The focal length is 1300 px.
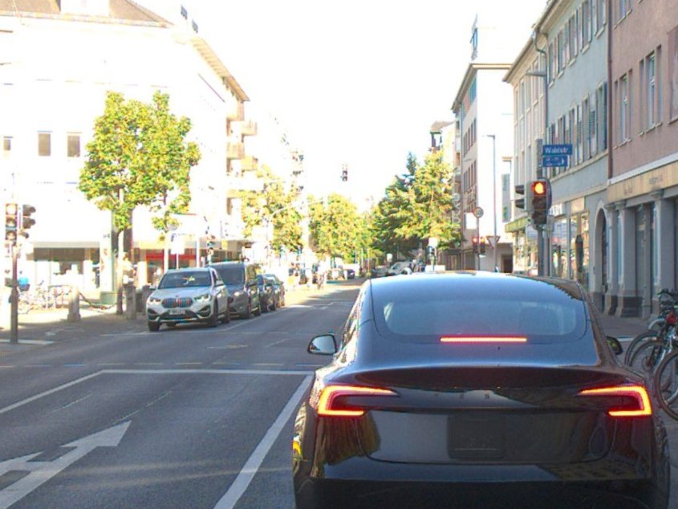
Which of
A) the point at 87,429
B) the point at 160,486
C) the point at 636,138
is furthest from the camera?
the point at 636,138

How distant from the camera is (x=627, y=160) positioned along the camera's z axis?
121 feet

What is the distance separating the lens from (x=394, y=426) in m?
5.71

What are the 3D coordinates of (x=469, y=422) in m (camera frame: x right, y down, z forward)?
(0.58, 0.71, 5.73)

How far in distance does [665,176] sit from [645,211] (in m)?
3.34

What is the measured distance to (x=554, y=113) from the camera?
52559 mm

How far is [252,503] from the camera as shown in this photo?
844 centimetres

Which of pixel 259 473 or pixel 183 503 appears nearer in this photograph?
pixel 183 503

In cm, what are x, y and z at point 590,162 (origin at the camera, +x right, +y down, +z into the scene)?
(852, -297, 4345)

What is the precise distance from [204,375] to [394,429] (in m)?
12.7

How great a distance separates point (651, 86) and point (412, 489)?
29.7 metres

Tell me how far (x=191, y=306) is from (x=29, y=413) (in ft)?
66.7

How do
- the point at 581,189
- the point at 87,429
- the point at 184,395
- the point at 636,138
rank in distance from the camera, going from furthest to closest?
the point at 581,189
the point at 636,138
the point at 184,395
the point at 87,429

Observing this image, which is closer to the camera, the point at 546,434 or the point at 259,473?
the point at 546,434

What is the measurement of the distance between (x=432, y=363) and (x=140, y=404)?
31.3 ft

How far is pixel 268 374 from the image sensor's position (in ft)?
58.7

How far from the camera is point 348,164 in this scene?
213ft

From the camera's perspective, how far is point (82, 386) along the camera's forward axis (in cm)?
1723

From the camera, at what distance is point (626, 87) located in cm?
3766

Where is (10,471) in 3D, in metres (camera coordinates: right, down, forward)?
(-2.47, 1.56, 9.97)

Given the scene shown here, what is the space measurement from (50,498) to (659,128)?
26.0m

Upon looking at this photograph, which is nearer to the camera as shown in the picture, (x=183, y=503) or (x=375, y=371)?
(x=375, y=371)

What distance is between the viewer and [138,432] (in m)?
12.1
